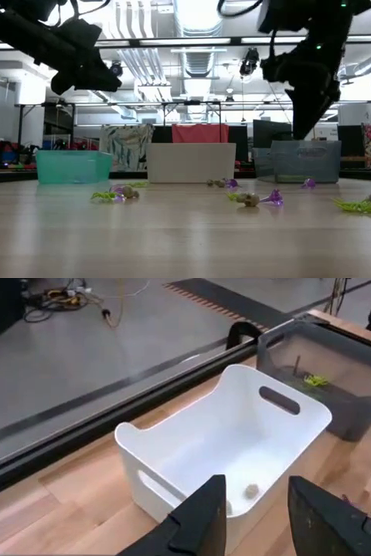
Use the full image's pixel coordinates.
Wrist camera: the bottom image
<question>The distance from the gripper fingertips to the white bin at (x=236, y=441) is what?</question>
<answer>295 millimetres</answer>
